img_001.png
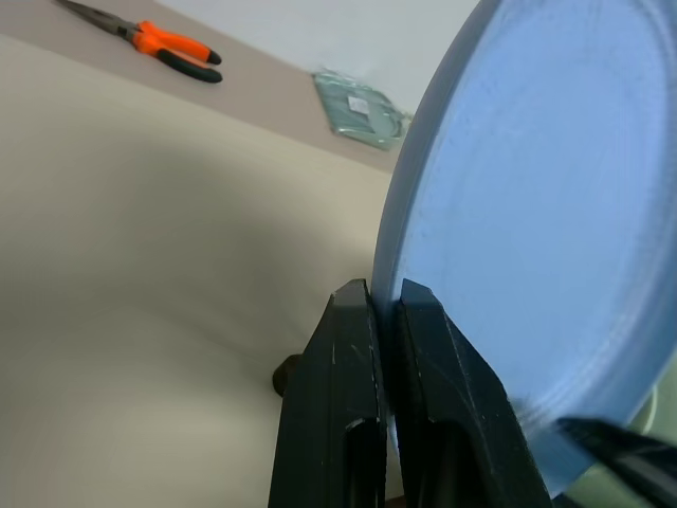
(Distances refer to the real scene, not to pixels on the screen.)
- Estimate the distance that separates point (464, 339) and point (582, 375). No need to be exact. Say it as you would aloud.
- Sixteen centimetres.
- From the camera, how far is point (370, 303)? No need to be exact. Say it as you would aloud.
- Nine centimetres.
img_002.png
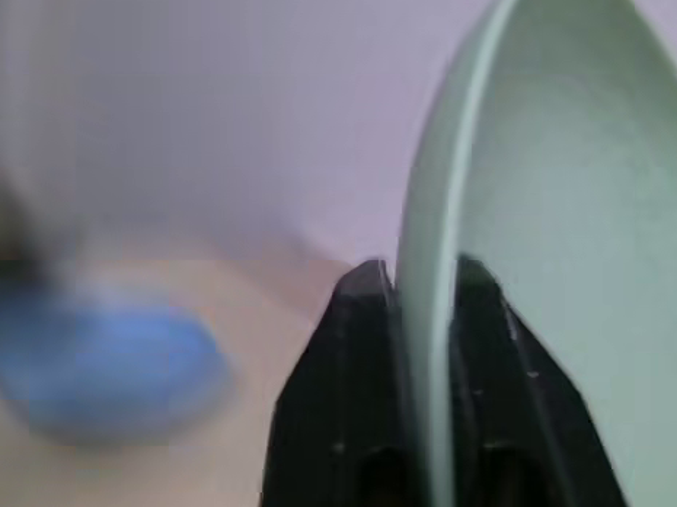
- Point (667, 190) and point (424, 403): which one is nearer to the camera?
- Point (424, 403).
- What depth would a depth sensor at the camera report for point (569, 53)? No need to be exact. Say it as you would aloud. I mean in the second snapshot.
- Fourteen centimetres.
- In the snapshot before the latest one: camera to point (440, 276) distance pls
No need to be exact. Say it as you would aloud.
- Twelve centimetres.
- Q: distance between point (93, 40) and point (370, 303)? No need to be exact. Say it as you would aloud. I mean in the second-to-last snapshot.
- Forty-four centimetres.
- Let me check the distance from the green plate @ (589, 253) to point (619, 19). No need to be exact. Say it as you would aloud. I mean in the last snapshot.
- Six centimetres.
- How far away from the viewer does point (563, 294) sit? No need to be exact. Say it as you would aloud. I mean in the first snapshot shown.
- Seventeen centimetres.
